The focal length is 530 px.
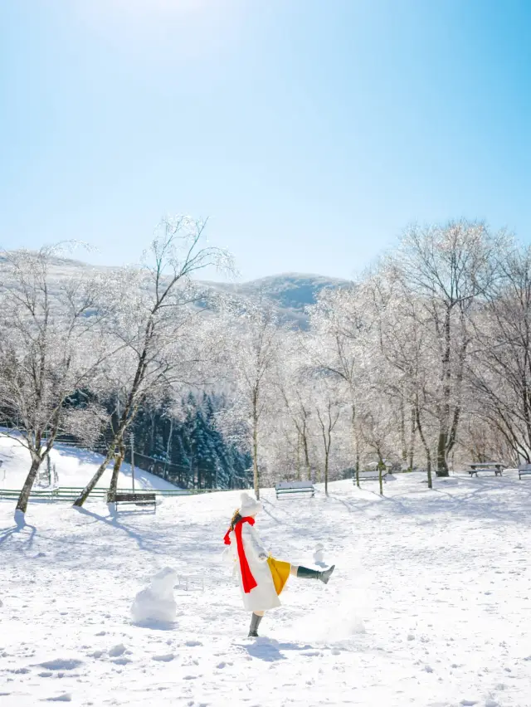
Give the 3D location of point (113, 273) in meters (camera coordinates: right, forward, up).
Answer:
(-5.52, 19.39, 2.90)

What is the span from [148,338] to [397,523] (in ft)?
33.9

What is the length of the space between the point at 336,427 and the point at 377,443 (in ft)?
46.4

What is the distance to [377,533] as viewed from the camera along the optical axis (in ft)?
49.8

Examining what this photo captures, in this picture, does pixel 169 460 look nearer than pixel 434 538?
No

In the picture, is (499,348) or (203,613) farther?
(499,348)

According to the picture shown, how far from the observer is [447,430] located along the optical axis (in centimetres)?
2498

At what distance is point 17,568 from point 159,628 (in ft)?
22.2

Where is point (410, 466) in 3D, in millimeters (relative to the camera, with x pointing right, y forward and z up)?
(8364, 30891, -6542)

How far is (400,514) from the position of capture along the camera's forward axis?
57.4 ft

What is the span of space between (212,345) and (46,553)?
877cm

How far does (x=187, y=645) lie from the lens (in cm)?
557

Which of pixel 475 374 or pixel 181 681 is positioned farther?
pixel 475 374

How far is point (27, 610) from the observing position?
7.44 metres

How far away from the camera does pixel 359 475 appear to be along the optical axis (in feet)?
83.4

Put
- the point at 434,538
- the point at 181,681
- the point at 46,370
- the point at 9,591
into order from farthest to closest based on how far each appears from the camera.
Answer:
the point at 46,370 > the point at 434,538 > the point at 9,591 > the point at 181,681

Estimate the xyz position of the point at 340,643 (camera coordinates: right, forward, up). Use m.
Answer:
(0.84, 5.99, -3.25)

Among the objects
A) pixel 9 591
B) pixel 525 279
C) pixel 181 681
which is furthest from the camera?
pixel 525 279

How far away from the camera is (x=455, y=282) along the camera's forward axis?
2598cm

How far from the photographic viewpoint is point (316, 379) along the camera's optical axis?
110 feet

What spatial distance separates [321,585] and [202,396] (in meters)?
63.0

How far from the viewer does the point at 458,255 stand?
84.6 ft

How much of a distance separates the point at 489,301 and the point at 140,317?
15665 mm
